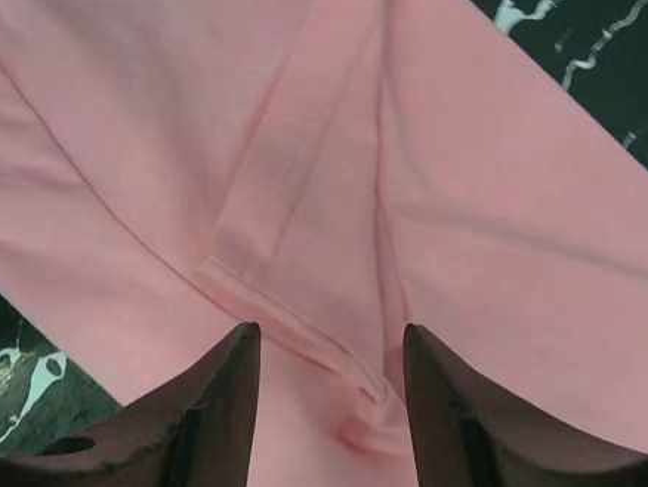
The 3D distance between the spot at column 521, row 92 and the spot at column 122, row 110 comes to 15.6 cm.
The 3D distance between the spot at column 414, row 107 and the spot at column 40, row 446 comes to 19.3 cm.
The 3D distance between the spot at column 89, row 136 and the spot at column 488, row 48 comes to 15.8 cm.
